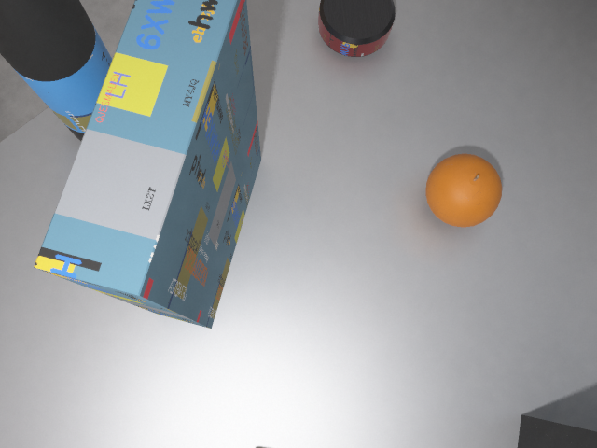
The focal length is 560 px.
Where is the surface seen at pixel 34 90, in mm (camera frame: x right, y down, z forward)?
(-232, -118, 496)

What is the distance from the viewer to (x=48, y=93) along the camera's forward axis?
19.33 inches

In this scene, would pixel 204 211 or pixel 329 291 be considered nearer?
pixel 204 211

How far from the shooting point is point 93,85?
1.648ft

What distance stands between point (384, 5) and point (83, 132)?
35.2cm

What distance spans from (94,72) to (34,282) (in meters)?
0.230

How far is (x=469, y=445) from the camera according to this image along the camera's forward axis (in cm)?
55.4

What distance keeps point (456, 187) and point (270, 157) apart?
20.1 cm

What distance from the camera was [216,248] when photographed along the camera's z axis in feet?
1.559

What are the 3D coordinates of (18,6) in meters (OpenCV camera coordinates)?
(-0.199, -0.154, 0.400)

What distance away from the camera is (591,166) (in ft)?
2.058

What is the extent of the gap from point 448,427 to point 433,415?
1.8cm

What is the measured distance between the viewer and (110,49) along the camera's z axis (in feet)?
4.937

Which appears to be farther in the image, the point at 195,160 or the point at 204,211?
the point at 204,211

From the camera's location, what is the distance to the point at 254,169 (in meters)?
0.579

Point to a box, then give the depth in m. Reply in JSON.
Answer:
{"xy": [163, 163], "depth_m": 0.295}

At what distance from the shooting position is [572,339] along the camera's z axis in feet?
1.909

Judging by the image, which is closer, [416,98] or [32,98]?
[416,98]
